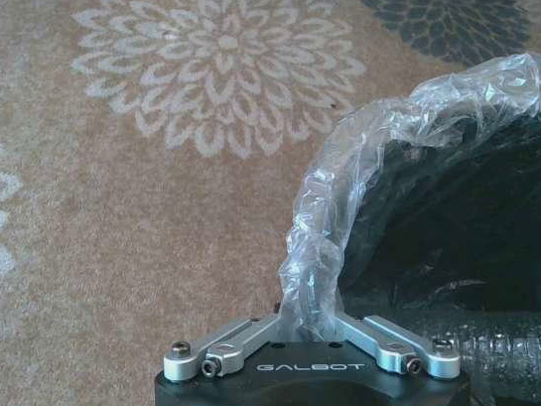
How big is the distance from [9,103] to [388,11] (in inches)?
25.87

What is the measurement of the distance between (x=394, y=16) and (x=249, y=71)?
334 millimetres

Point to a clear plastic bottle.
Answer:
(519, 349)

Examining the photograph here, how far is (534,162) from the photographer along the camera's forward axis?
0.700ft

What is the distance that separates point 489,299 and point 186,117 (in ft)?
1.448

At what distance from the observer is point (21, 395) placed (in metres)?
0.369

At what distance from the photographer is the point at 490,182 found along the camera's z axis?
222mm

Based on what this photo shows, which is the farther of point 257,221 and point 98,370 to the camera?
point 257,221

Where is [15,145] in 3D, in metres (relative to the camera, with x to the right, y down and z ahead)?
(-0.317, -0.071, 0.491)

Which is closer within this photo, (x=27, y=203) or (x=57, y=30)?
(x=27, y=203)

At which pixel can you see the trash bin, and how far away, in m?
[473, 223], 0.239 m

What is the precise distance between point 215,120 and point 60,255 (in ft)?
0.876

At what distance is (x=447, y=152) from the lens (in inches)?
7.51

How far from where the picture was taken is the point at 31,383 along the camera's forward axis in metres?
0.375

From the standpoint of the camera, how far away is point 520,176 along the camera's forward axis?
0.722 ft

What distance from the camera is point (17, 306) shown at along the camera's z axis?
40.6cm

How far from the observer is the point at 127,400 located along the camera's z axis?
38.2cm

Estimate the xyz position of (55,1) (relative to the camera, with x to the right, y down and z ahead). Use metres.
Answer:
(-0.331, -0.310, 0.616)

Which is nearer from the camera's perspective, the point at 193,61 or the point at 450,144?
the point at 450,144
